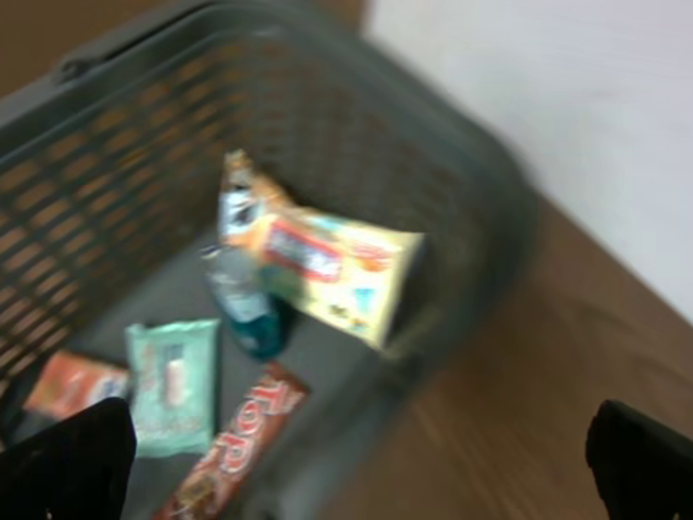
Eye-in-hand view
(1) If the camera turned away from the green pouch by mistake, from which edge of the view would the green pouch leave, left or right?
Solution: left
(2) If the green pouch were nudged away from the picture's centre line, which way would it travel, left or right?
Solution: left
